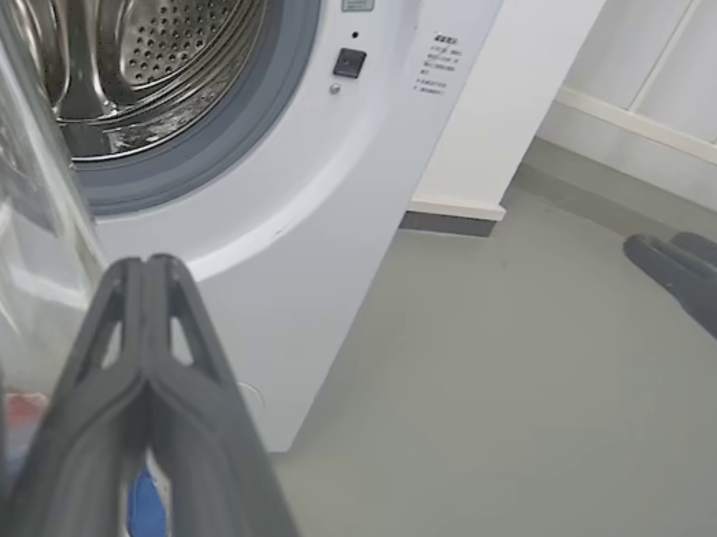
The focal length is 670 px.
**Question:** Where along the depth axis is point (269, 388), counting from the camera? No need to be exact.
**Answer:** 72 centimetres from the camera.

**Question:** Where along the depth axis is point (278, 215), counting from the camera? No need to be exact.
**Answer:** 60 centimetres from the camera.

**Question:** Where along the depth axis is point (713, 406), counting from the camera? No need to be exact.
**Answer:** 129 centimetres from the camera.

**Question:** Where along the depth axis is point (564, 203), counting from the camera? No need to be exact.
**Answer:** 187 centimetres from the camera.

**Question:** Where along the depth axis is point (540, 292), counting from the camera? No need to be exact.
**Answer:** 142 centimetres from the camera.

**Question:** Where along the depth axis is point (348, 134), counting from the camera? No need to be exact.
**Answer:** 58 centimetres from the camera.

